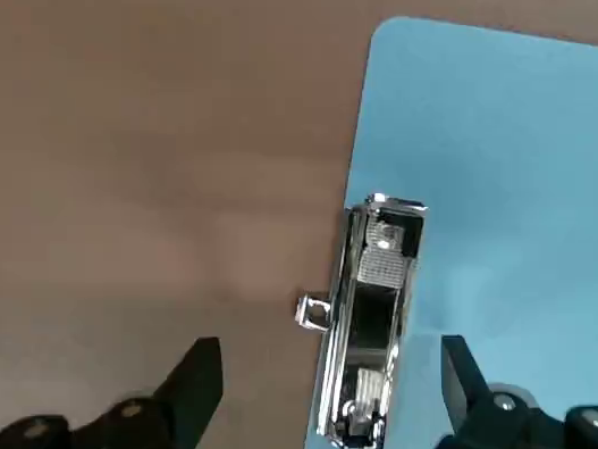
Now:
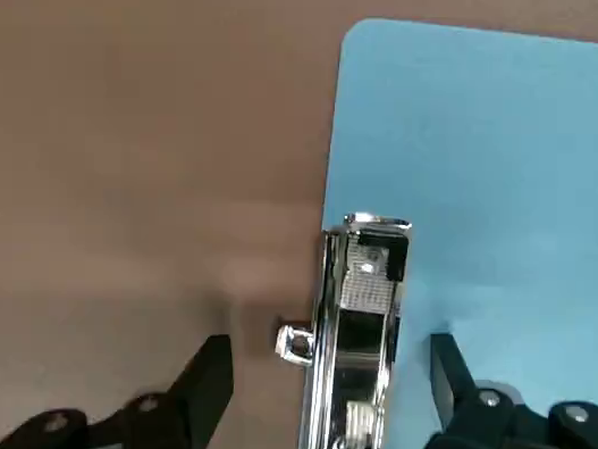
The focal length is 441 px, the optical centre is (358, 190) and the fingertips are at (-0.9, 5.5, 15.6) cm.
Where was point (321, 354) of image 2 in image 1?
[337, 322]
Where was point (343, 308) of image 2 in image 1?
[359, 281]
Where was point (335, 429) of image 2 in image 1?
[346, 392]
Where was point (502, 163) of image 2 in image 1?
[513, 153]
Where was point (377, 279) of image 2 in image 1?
[392, 255]
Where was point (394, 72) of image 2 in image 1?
[417, 66]
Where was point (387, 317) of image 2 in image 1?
[400, 291]
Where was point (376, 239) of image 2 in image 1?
[394, 217]
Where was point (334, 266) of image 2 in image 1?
[353, 241]
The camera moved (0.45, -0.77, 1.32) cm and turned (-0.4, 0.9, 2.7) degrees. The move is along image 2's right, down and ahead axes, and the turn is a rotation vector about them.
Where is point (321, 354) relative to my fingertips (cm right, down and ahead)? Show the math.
In image 1: (337, 322)
Lens distortion: small
With the camera's turn undone = (337, 322) rotated by (0.4, -0.9, -2.7) degrees = (336, 320)
Parallax in y = 320 - 354 = -34 px
Pixels from centre = 320 - 190 = 130 px
Depth = (focal length * move down - pixels from centre * move ahead) / parallax = (441 * (-0.77) - 130 * 1.32) / (-34) = (-339.57 - 171.6) / (-34) = -511.17 / (-34) = 15.0 cm
Right of the camera = (x - centre x) * depth / focal length = (321 - 358) * 15.0 / 441 = -1.3 cm
Down from the camera = (y - centre y) * depth / focal length = (354 - 190) * 15.0 / 441 = 5.6 cm
From the fingertips = (right, down, depth) - fingertips = (-1.3, 5.6, 15.0) - (-0.9, 5.5, 15.6) = (-0.4, 0.1, -0.6) cm
Between the fingers? yes
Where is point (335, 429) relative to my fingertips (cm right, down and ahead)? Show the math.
In image 1: (346, 392)
Lens distortion: small
With the camera's turn undone = (346, 392) rotated by (0.4, -0.9, -2.7) degrees = (349, 389)
Parallax in y = 389 - 429 = -40 px
Pixels from centre = 389 - 190 = 199 px
Depth = (focal length * move down - pixels from centre * move ahead) / parallax = (441 * (-0.77) - 199 * 1.32) / (-40) = (-339.57 - 262.68) / (-40) = -602.25 / (-40) = 15.1 cm
Right of the camera = (x - centre x) * depth / focal length = (335 - 358) * 15.1 / 441 = -0.8 cm
Down from the camera = (y - centre y) * depth / focal length = (429 - 190) * 15.1 / 441 = 8.2 cm
From the fingertips = (right, down, depth) - fingertips = (-0.8, 8.2, 15.1) - (-0.9, 5.5, 15.6) = (0.1, 2.7, -0.5) cm
Between the fingers? no
